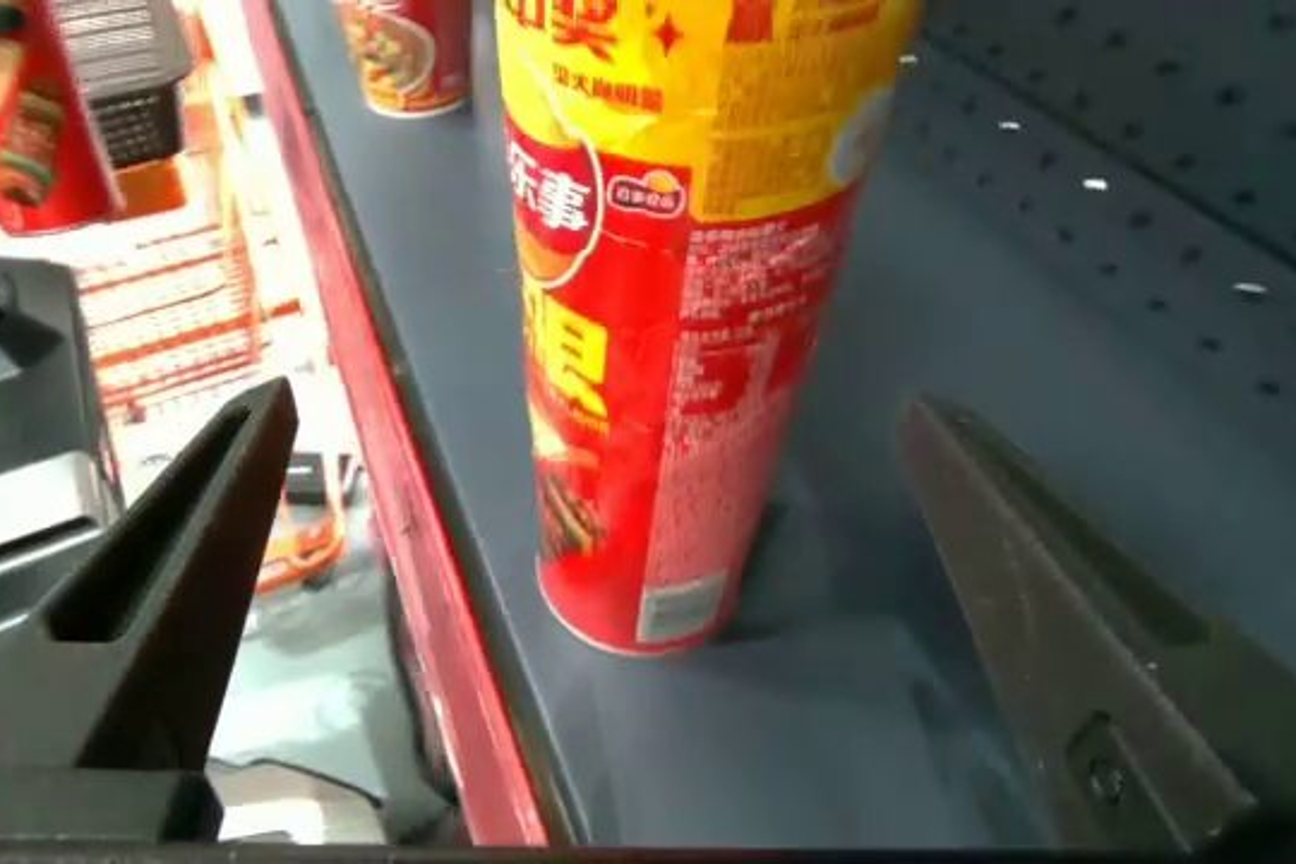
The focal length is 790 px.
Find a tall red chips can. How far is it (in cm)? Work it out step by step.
Pixel: (397, 61)
Edges: (351, 58), (469, 58)
Apparent size = 469 − 351 = 118 px
True size ≈ 6.5 cm
Depth = focal length × true size / apparent size = 790 × 6.5 / 118 = 43.5 cm
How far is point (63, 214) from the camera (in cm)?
42.5
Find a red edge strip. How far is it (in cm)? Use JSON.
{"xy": [505, 819], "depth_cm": 24.4}
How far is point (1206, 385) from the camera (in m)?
0.317
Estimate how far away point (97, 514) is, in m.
0.431
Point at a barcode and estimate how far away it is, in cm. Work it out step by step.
Pixel: (680, 608)
Edges: (639, 619), (721, 600)
Apparent size = √((721 − 639)² + (619 − 600)²) = 84 px
True size ≈ 2.5 cm
Depth = focal length × true size / apparent size = 790 × 2.5 / 84 = 23.5 cm
